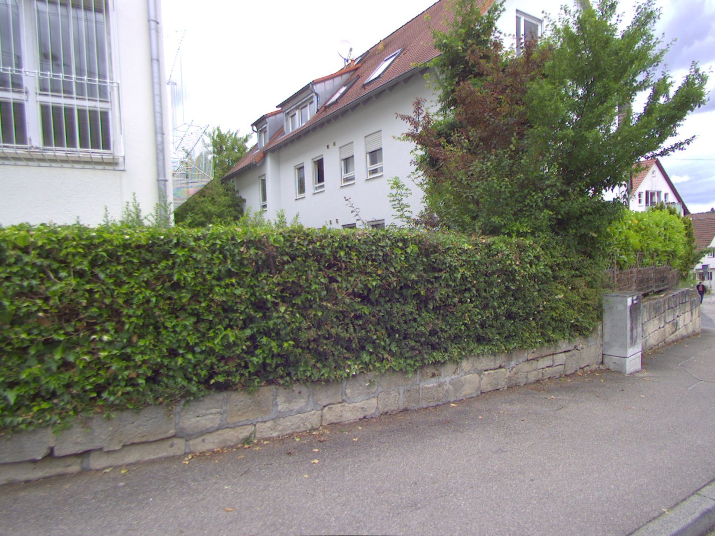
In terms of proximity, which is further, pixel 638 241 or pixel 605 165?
pixel 638 241

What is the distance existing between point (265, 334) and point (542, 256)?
3.66m

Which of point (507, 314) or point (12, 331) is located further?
point (507, 314)

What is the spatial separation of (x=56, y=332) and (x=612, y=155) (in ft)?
19.7

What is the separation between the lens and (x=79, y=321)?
2.80 metres

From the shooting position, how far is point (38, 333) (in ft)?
8.54

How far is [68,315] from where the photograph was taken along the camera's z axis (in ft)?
9.25

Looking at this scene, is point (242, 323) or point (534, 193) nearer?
point (242, 323)

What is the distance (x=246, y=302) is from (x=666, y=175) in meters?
47.7

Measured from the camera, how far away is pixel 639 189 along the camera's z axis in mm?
39455

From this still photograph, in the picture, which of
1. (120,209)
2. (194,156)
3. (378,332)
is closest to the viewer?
(378,332)

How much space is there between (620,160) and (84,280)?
6092 millimetres

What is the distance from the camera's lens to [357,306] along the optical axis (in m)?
3.88

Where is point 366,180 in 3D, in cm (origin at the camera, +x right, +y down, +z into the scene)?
(29, -280, 1475)

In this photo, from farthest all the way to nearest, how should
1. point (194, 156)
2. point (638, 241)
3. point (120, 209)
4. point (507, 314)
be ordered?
point (638, 241)
point (194, 156)
point (120, 209)
point (507, 314)

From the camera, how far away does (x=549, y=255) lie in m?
5.63

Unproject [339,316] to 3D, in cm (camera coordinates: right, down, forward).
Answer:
(-16, 41, 387)

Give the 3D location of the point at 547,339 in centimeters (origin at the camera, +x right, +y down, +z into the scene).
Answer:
(236, 85, 550)

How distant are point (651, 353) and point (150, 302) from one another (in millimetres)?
8388

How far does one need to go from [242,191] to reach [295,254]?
20725mm

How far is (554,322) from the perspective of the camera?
562cm

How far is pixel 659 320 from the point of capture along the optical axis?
30.9 ft

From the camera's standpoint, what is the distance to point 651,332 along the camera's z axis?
29.1ft
